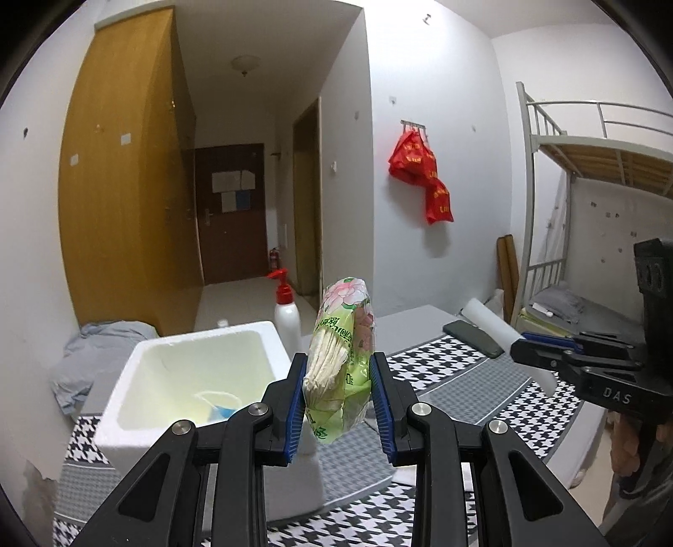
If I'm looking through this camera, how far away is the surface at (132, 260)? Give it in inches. about 40.3 in
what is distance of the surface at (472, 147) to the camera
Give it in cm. about 159.7 cm
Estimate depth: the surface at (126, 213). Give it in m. about 0.938 m
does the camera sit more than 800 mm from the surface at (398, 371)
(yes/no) no
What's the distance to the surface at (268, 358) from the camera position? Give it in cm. about 23.0 cm
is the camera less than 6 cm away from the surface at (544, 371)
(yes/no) no
